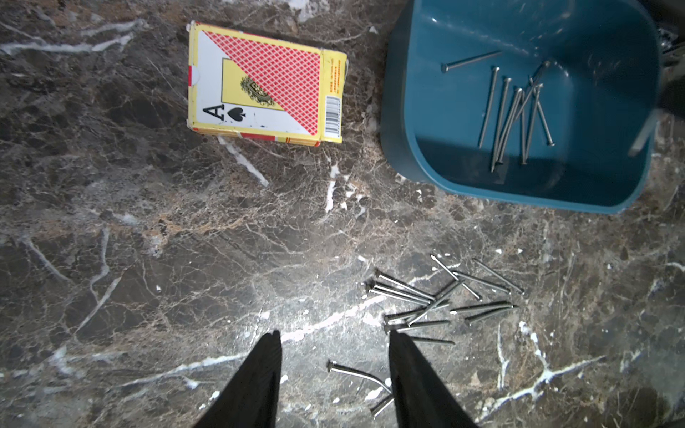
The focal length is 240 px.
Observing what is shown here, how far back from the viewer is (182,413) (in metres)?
0.188

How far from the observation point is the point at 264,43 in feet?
0.561

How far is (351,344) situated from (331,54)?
230mm

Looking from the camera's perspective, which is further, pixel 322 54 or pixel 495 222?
pixel 495 222

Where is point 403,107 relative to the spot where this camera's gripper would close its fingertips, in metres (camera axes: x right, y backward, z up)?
(0.042, -0.055, 0.109)

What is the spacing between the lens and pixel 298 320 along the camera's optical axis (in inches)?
8.14

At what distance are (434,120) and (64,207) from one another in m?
0.294

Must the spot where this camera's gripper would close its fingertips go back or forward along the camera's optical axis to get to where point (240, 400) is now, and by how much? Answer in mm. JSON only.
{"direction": "back", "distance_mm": 33}

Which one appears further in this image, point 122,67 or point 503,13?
point 503,13

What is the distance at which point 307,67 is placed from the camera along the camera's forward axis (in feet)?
0.588

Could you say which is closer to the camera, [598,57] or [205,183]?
[205,183]

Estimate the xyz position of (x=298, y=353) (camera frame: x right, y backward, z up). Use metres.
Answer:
(-0.033, -0.209, -0.118)

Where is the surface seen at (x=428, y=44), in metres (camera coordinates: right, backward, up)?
(0.084, -0.220, 0.141)

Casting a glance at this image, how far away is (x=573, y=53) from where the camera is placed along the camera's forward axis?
0.245 meters

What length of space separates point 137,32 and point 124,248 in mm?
143

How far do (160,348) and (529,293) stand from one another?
0.363 metres

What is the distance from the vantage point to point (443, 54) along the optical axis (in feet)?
0.738

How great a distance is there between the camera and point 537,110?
256 mm

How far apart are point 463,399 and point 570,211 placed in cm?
23.4

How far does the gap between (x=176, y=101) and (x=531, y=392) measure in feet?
1.488

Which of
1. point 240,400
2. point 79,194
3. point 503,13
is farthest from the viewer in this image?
point 503,13

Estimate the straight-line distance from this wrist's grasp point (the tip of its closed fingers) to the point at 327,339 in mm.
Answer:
133

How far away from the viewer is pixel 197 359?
189mm

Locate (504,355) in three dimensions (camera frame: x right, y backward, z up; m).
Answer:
(0.187, -0.267, -0.153)

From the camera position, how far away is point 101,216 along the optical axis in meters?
0.168

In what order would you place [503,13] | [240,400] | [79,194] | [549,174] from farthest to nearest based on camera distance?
1. [549,174]
2. [503,13]
3. [79,194]
4. [240,400]

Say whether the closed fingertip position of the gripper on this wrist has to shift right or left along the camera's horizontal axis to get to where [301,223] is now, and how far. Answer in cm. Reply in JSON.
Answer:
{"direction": "left", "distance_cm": 3.0}
